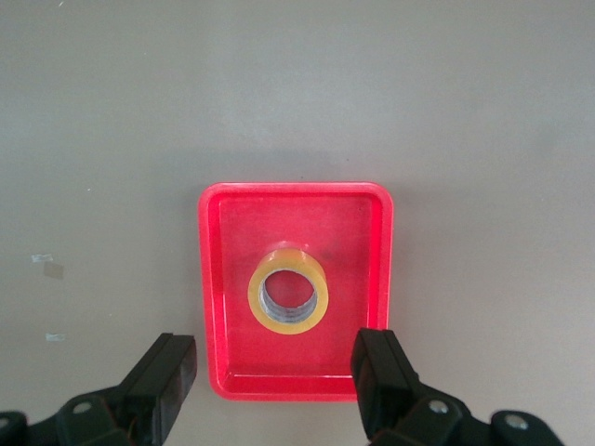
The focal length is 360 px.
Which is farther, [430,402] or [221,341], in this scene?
[221,341]

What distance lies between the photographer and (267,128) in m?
0.496

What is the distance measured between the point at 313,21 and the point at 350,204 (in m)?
0.247

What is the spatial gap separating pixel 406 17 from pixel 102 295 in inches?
23.26

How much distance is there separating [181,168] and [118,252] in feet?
0.533

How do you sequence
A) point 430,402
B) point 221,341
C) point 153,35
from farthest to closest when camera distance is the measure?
point 221,341, point 153,35, point 430,402

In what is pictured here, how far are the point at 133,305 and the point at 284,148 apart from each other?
13.21 inches

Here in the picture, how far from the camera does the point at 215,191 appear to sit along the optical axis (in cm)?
48.5

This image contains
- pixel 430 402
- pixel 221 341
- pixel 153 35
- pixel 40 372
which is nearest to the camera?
pixel 430 402

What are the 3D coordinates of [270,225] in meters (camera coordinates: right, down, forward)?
(-0.043, 0.001, 0.521)

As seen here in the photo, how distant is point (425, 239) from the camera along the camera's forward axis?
52.0cm

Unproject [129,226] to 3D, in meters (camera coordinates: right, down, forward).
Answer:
(-0.251, 0.003, 0.529)

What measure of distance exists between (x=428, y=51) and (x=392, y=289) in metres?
0.333

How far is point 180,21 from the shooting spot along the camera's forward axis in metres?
0.472

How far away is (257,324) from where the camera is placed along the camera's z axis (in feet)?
1.816

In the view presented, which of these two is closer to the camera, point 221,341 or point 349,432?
point 221,341

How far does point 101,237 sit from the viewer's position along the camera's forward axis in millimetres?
534

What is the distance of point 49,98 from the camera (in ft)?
1.629

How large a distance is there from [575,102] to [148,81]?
57.7cm

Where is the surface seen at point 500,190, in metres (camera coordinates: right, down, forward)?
(0.282, -0.047, 0.503)

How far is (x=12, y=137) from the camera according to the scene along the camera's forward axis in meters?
0.509

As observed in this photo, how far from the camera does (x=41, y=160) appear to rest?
0.514 m

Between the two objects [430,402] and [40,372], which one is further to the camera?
[40,372]
